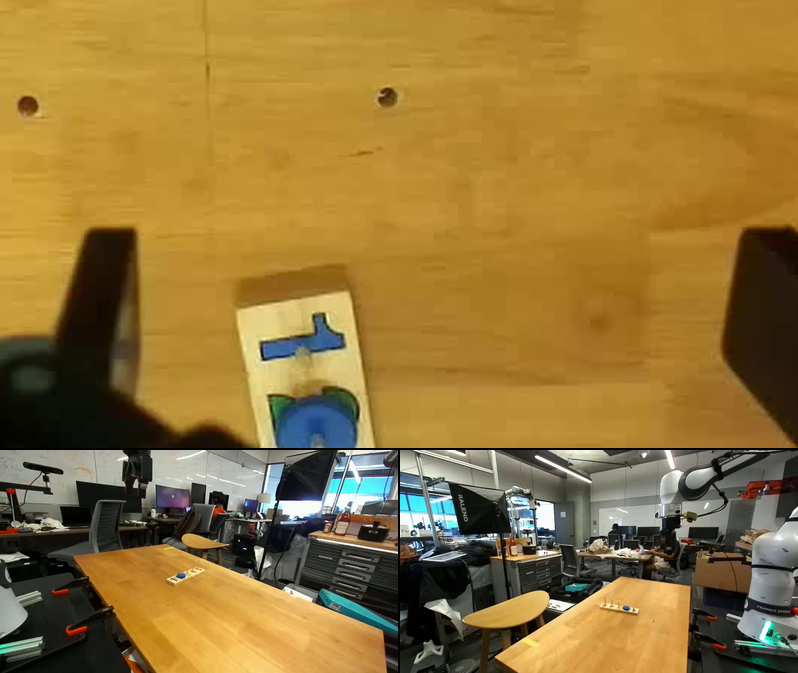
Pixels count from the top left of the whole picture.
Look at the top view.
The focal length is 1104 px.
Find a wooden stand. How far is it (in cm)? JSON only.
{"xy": [271, 377], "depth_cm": 52.2}
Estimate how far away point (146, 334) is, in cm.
52.1
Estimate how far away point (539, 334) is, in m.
0.521
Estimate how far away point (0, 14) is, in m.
0.482
